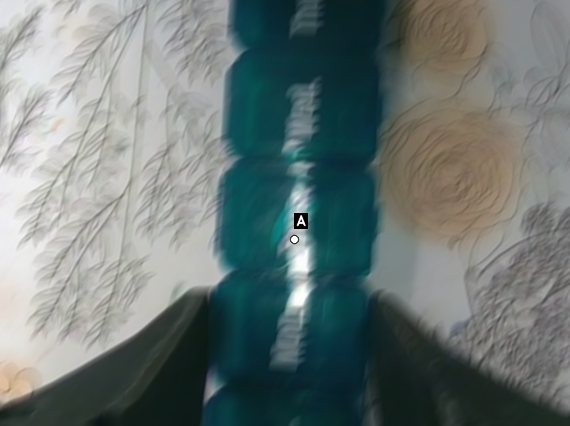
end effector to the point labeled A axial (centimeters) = 1.0
